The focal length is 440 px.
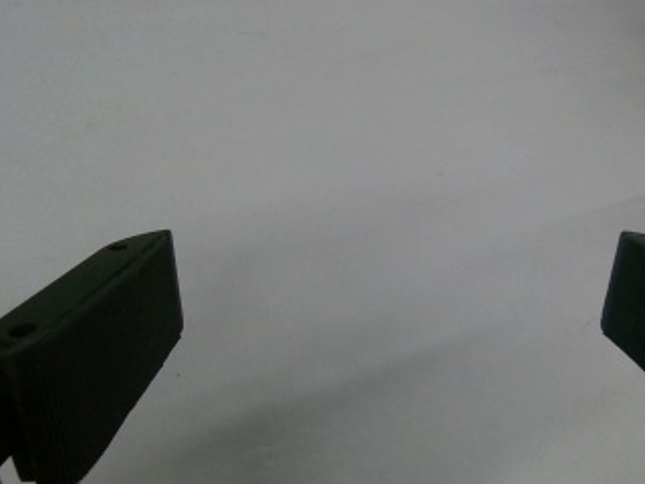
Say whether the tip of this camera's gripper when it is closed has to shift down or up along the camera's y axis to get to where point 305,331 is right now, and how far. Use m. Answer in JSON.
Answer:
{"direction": "down", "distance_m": 0.022}

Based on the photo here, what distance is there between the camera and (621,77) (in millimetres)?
225

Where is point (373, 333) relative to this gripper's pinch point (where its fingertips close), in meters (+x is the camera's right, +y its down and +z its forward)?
(-0.004, 0.023, 0.028)

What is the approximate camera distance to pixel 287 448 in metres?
0.123

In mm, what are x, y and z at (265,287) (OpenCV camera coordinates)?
(-18, 15, 144)

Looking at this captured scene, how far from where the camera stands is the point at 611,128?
0.666 ft

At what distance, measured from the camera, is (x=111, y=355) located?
7.6cm

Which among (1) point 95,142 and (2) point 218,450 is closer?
(2) point 218,450

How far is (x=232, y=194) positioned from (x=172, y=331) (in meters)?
0.074

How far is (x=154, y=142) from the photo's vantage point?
0.546 feet

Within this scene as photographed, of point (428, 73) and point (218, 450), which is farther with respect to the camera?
point (428, 73)

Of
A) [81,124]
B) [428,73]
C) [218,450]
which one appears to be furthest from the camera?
[428,73]

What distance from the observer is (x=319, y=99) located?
0.187 metres

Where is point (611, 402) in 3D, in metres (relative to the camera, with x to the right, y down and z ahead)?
(0.095, 0.053, 0.135)

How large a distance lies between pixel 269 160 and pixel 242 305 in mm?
58

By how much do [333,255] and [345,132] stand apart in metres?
0.058

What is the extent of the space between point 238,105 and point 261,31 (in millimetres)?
48

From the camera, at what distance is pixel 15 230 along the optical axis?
0.474 ft

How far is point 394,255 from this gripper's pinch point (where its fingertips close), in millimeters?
43

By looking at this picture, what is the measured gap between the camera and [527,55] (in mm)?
223

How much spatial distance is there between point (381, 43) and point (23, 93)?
151mm

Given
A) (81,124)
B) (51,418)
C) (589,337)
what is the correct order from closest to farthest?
(51,418), (589,337), (81,124)

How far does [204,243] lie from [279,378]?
0.168ft

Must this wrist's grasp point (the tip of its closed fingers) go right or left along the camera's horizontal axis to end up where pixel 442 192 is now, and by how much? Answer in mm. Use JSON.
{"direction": "right", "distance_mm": 27}

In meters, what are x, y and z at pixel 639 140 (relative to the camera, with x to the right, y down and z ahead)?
(0.157, -0.051, 0.202)

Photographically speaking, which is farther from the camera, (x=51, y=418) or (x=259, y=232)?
(x=259, y=232)

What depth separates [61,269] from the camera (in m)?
0.141
